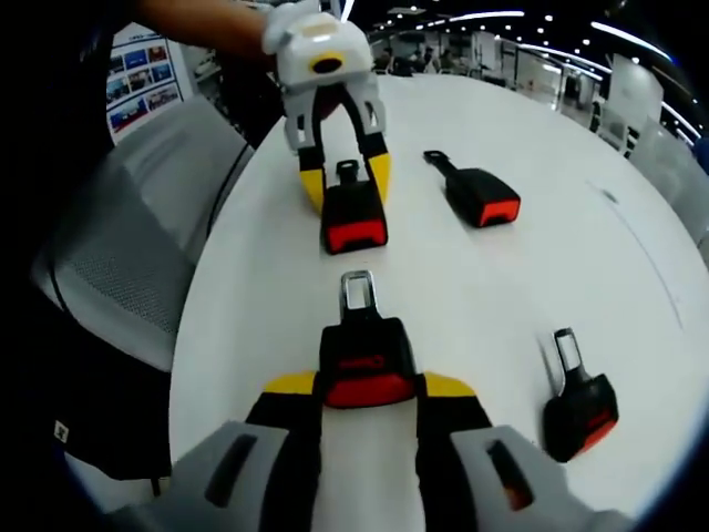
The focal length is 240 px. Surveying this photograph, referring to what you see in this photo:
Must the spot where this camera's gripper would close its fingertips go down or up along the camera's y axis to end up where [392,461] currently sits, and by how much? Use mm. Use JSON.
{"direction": "down", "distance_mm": 41}

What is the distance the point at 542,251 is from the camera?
16.3 cm

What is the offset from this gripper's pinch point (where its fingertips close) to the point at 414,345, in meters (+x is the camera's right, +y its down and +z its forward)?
(0.028, -0.017, 0.010)

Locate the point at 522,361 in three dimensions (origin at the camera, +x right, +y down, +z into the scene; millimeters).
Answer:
(101, 57, 115)

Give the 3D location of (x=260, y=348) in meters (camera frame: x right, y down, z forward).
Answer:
(-0.070, 0.053, 0.145)

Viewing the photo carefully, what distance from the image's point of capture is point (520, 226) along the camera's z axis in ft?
0.600

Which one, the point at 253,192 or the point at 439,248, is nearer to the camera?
the point at 439,248

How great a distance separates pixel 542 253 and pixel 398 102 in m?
0.559

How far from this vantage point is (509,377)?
0.112 metres

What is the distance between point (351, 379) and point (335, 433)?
0.135 feet

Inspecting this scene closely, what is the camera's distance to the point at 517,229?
18.1 cm

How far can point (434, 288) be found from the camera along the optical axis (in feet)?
0.516

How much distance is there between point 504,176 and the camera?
236 mm

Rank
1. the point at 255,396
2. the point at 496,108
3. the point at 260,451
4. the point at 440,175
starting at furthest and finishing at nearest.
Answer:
the point at 496,108
the point at 440,175
the point at 255,396
the point at 260,451

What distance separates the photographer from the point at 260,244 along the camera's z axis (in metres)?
0.209

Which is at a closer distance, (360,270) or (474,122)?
(360,270)

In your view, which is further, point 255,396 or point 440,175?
point 440,175

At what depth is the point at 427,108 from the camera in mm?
452

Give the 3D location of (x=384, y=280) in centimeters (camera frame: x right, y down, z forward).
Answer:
(1.6, 0.7, 16.6)

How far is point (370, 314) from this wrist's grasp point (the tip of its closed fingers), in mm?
39

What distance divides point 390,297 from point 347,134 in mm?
331

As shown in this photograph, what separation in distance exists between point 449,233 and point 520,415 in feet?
0.492

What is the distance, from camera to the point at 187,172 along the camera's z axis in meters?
0.270

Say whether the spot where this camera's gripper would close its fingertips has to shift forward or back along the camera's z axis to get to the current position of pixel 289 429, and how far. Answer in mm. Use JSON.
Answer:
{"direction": "back", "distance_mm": 64}

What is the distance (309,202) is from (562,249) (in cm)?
26.2

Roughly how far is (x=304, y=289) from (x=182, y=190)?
0.283 metres

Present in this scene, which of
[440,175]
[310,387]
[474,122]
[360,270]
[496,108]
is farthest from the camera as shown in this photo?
[496,108]
